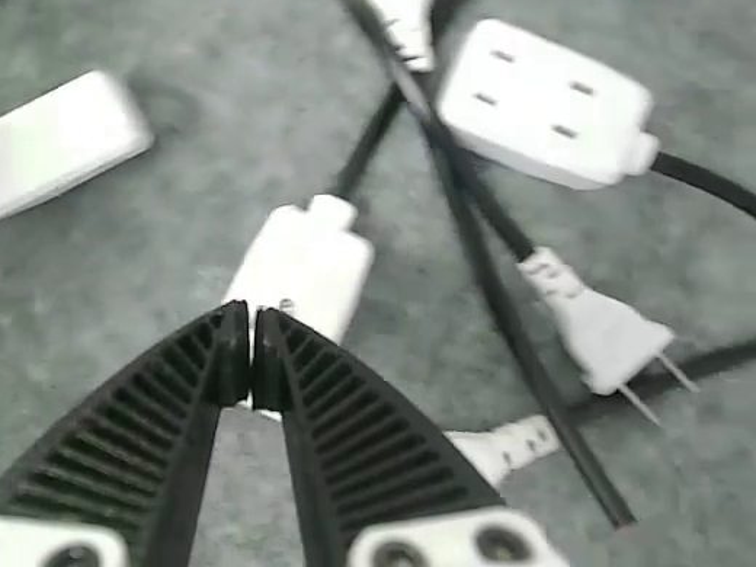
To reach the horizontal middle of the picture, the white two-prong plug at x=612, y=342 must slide left.
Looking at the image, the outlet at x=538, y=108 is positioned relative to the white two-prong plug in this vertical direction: up.
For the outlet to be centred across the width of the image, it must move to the left.
